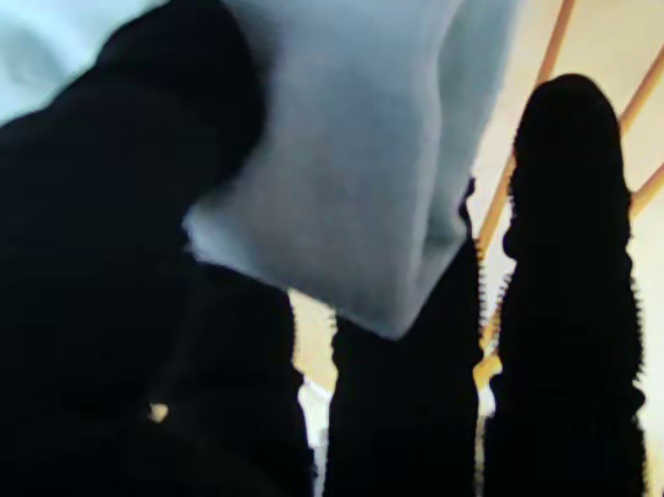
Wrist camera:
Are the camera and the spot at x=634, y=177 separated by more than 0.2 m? yes
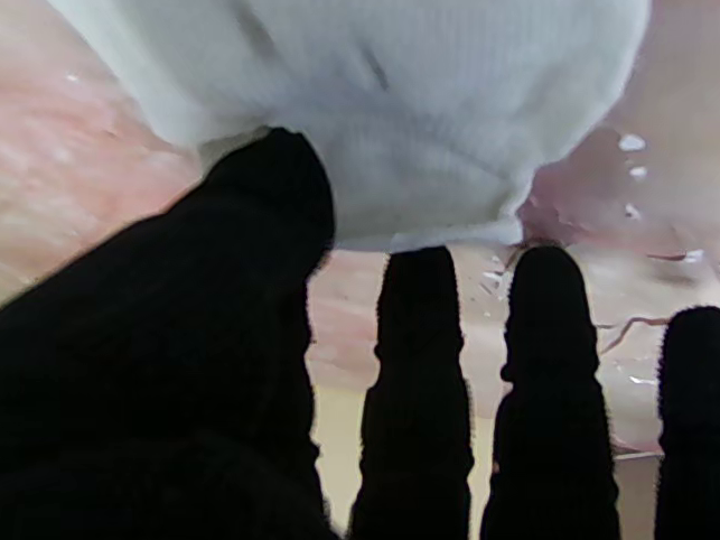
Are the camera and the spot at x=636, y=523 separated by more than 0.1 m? yes
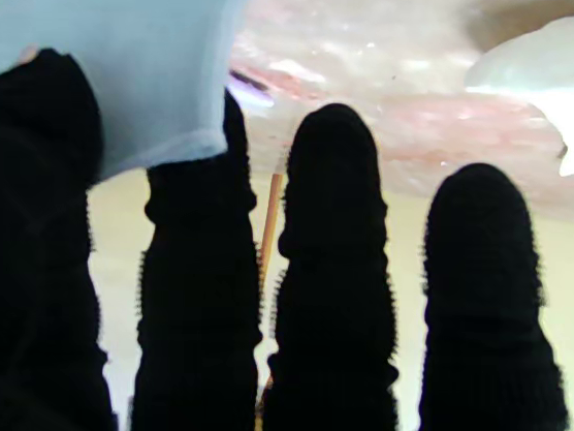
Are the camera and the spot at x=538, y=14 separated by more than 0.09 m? yes
